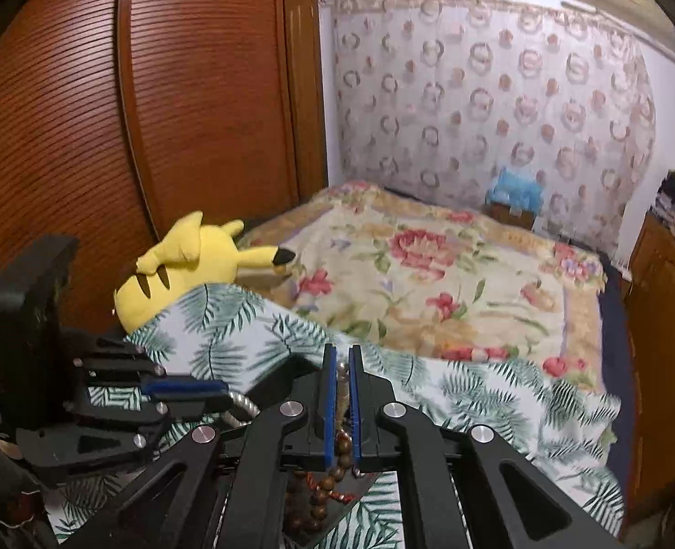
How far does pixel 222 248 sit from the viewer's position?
0.71 m

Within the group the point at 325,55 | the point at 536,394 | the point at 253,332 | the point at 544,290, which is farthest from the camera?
the point at 325,55

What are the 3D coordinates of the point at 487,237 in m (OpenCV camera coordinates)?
(0.620, -0.159, 1.039)

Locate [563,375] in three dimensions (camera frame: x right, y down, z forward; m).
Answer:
(0.572, 0.250, 0.504)

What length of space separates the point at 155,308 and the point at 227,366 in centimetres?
42.0

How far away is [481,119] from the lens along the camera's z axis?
1.43m

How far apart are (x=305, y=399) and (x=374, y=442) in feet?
0.10

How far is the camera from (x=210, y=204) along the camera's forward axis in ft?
3.23

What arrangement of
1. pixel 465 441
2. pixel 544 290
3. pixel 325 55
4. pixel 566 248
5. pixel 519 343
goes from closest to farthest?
pixel 465 441 → pixel 519 343 → pixel 544 290 → pixel 566 248 → pixel 325 55

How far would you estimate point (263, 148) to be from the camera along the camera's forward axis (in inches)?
43.27

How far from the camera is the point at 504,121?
4.410ft

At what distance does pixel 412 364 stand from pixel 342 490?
10.70 inches

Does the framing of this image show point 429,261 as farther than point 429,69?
No

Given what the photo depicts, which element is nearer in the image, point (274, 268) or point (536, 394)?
point (536, 394)

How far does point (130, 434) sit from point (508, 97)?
6.592ft

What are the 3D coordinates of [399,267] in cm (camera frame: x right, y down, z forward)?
(20.6, -2.5, 91.9)

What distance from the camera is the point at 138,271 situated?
0.59m

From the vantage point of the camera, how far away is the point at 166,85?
0.64 meters

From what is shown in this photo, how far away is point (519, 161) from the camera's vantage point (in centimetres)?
142.1

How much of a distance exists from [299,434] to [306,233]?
1002 mm

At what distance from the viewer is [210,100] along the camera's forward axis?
806 mm

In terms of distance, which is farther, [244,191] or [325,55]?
[325,55]

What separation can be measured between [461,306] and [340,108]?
187.2cm
